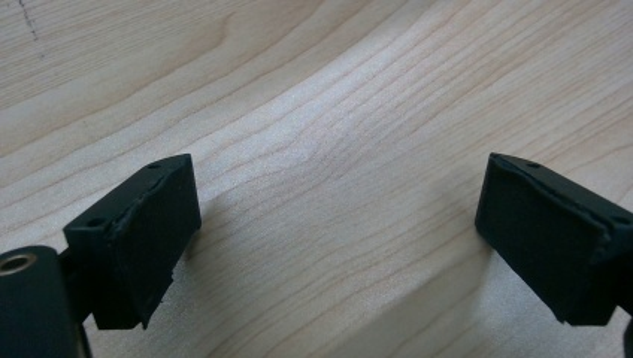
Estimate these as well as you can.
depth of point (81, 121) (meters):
0.12
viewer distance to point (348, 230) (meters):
0.10
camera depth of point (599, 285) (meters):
0.06
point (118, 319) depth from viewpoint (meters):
0.06
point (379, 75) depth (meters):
0.13
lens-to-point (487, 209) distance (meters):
0.09
